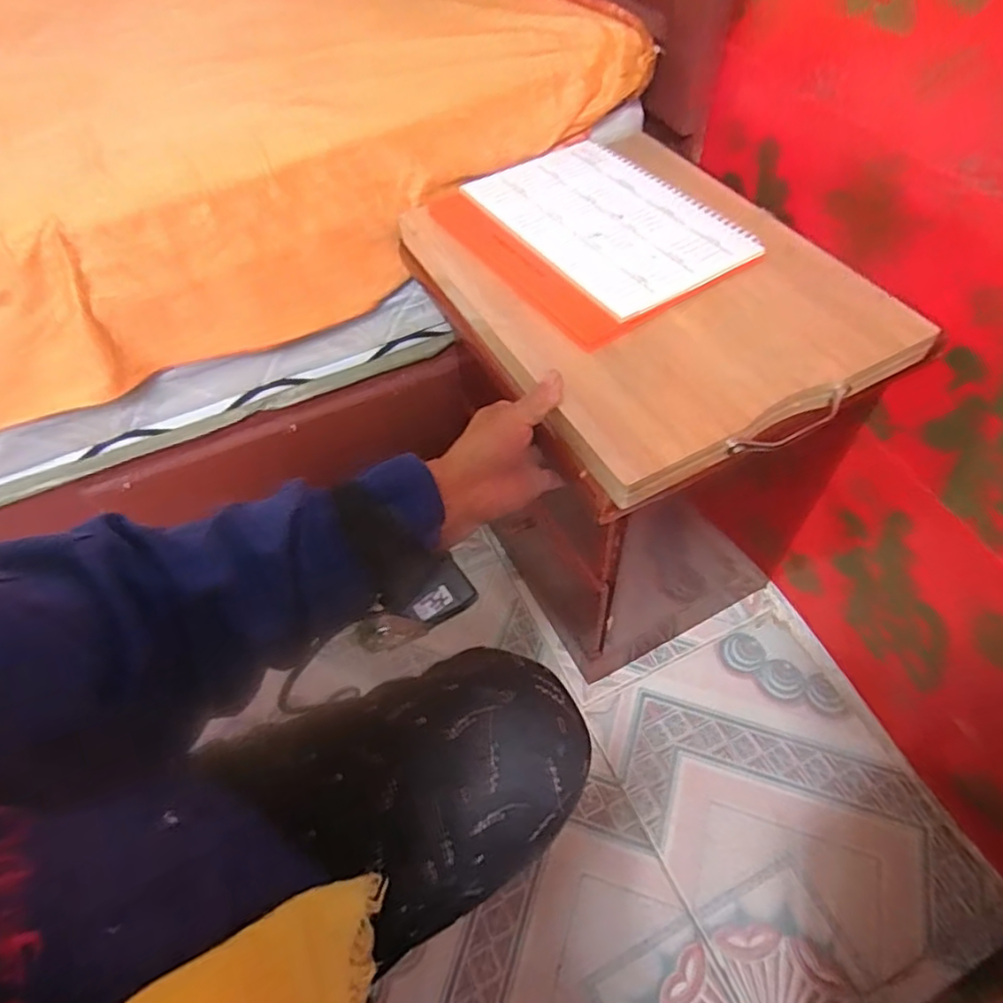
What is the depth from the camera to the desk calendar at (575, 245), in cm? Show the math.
Edge pixels: (429, 207), (762, 255)
Real span across the line of sight ≈ 31.2 cm
Span in the image = sqrt((762 - 429)^2 + (255 - 207)^2) = 336 px
Focal length ≈ 630 px
Depth = focal length * real span / span in the image = 630 * 31.2 / 336 = 58.5 cm
